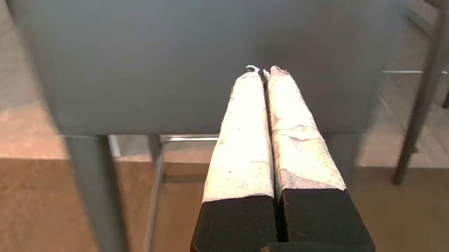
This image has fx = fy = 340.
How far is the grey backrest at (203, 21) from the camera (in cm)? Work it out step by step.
Real size ≈ 36.1 cm
Edge pixels: (14, 21), (401, 21)
Size in pixels = 401 − 14 = 387 px
Depth = focal length × real size / size in pixels = 340 × 36.1 / 387 = 31.7 cm
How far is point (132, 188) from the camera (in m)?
1.02
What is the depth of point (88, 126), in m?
0.38
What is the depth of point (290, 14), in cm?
31.1
